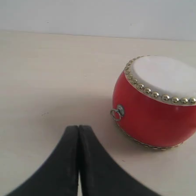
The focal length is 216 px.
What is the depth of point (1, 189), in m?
0.266
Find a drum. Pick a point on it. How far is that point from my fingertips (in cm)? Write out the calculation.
Where the fingertips would meet: pixel (79, 140), depth ~ 12.0 cm
Drum: pixel (160, 102), depth ~ 28.0 cm
Forward = object depth - fingertip depth = 28.0 - 12.0 = 16.0 cm
Right of the fingertips ~ 10.7 cm
Down from the fingertips ~ -0.7 cm
Total distance = sqrt(forward**2 + right**2 + down**2) = sqrt(16.0**2 + 10.7**2 + (-0.7)**2) = 19.3 cm
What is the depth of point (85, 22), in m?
0.644
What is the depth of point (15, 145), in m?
0.320
